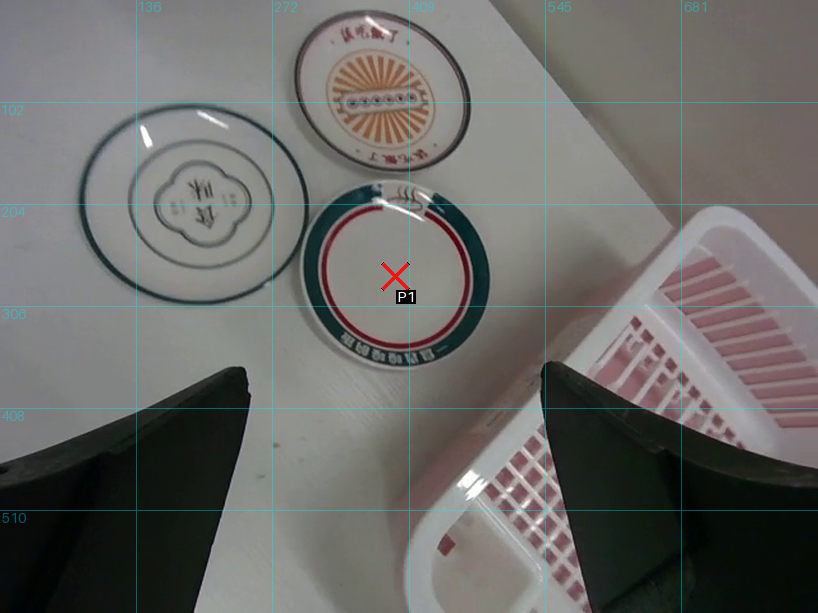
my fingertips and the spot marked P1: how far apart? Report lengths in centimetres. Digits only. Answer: 32.5
